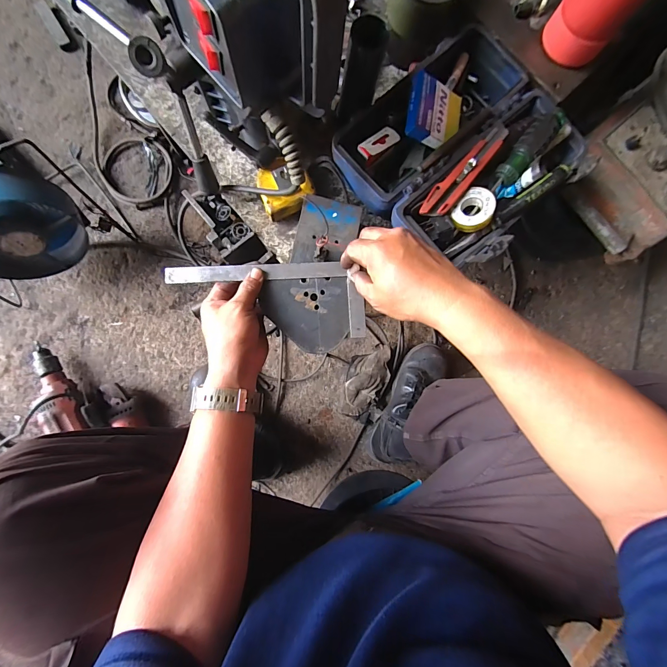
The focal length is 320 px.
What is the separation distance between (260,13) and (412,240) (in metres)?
0.210

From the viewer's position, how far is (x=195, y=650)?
247mm

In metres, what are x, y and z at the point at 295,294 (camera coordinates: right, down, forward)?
(-0.049, -0.049, 0.413)

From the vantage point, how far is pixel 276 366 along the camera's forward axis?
2.495 feet

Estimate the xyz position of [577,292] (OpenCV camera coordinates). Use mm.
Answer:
(621, -103, 826)

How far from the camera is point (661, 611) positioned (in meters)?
0.184

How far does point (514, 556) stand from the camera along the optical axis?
1.195ft

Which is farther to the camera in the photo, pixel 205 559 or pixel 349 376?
pixel 349 376

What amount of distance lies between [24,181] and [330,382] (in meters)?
0.678

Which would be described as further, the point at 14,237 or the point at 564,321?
the point at 564,321

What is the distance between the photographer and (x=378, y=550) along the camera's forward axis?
1.035ft

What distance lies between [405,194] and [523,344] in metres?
0.252

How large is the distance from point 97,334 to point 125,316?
0.244ft

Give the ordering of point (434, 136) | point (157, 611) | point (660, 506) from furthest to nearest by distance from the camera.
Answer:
1. point (434, 136)
2. point (157, 611)
3. point (660, 506)

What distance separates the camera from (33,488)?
10.17 inches

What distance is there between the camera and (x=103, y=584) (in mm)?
261

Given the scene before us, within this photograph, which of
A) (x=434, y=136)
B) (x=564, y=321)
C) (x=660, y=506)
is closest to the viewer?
(x=660, y=506)

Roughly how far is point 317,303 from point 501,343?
22.0 cm

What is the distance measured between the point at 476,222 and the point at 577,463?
28.7 cm

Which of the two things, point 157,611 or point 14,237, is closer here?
point 157,611

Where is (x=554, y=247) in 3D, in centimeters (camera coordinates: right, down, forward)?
(54.1, -21.0, 79.3)

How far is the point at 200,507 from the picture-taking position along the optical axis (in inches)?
11.40

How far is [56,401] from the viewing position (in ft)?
2.172
